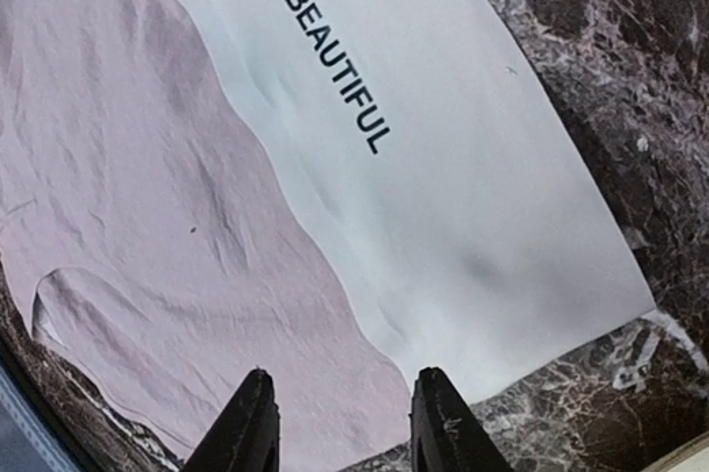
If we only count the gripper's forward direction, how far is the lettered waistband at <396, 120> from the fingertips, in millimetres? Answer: 50 millimetres
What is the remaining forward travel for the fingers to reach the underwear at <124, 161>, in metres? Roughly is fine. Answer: 0.09 metres
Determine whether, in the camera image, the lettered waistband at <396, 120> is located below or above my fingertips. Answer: above
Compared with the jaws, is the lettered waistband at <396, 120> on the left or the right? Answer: right
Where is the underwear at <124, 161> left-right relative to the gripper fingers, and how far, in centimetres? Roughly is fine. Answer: 8 centimetres left
